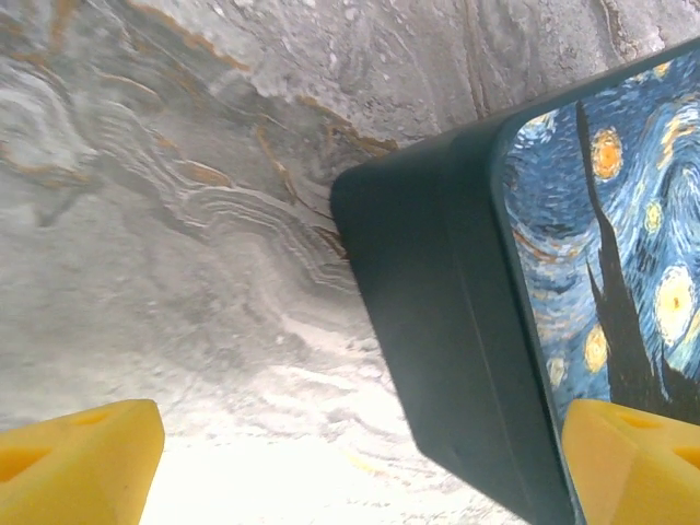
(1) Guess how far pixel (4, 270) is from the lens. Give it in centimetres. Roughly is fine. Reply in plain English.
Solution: The range from the camera to pixel (4, 270) is 11 centimetres.
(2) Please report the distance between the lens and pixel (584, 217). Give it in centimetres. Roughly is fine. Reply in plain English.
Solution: In this image, the depth of pixel (584, 217) is roughly 10 centimetres.
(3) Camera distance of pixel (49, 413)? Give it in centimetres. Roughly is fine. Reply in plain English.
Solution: Pixel (49, 413) lies at roughly 11 centimetres from the camera.
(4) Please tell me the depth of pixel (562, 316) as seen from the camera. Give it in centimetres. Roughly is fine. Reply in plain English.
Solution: From the lens, pixel (562, 316) is about 10 centimetres away.
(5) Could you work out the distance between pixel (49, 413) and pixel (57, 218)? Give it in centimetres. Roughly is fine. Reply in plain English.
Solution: The vector from pixel (49, 413) to pixel (57, 218) has a length of 5 centimetres.
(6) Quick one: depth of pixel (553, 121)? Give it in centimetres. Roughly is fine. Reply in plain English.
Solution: The range from the camera to pixel (553, 121) is 9 centimetres.
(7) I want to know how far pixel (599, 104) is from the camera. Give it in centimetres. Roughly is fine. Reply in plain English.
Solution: The distance between the camera and pixel (599, 104) comes out to 10 centimetres.
